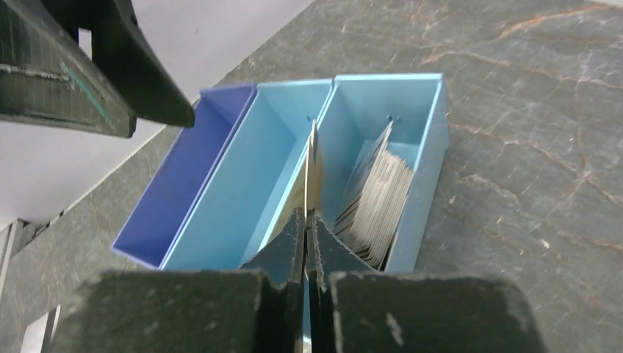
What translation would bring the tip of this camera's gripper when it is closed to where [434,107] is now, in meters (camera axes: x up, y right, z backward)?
(0.058, 0.075, -0.037)

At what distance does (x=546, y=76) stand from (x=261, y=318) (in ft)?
0.968

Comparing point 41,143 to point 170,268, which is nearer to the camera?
point 170,268

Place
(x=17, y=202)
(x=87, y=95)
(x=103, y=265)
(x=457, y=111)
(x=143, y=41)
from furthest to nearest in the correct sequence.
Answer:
(x=17, y=202) > (x=103, y=265) > (x=457, y=111) > (x=143, y=41) > (x=87, y=95)

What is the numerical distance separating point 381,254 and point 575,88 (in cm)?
20.3

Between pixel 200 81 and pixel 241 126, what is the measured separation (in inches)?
12.32

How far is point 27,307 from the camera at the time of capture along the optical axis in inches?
15.41

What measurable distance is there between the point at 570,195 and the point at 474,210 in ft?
0.179

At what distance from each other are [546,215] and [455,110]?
0.351 ft

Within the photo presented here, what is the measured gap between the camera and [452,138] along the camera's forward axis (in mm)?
251

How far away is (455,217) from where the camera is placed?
0.220 metres

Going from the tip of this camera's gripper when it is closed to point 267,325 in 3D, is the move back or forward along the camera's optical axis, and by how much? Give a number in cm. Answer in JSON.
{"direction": "back", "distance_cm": 10.9}

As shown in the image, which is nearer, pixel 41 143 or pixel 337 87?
pixel 337 87

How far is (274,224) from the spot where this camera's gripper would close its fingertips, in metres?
0.048

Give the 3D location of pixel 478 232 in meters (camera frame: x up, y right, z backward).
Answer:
(-0.036, 0.111, -0.209)

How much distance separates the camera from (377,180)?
0.174 metres

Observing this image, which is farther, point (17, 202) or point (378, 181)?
point (17, 202)

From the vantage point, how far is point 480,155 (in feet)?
0.769

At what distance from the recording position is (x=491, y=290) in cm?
3.2

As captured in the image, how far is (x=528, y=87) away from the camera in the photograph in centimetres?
24.5

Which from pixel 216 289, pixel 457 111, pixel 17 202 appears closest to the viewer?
pixel 216 289

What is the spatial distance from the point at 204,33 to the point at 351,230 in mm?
439

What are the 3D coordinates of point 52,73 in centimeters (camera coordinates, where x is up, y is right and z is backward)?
(4.8, -11.9, -14.6)

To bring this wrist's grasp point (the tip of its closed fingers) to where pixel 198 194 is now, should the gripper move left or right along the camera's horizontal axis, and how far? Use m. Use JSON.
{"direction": "left", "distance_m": 0.081}

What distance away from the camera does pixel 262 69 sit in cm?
43.1

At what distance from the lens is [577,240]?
0.600ft

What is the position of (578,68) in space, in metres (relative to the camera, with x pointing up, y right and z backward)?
(0.081, 0.200, -0.235)
